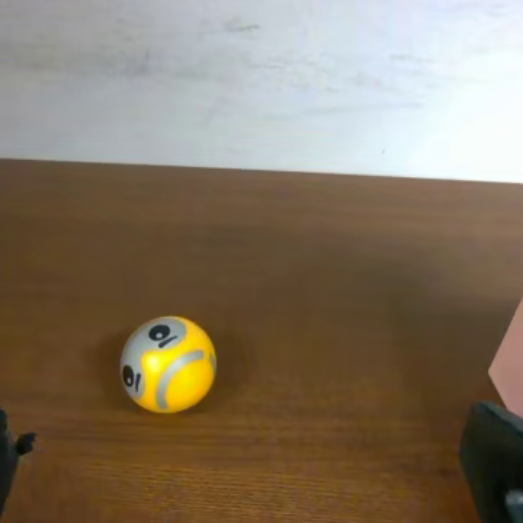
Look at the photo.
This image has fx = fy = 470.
**In normalised coordinates running from -1 at the left edge to +1 at the right edge, is the yellow ball's horizontal coordinate positive or negative?**
Negative.

**Would a small pan to the right move the yellow ball closer to the edge of the picture?**
Yes.

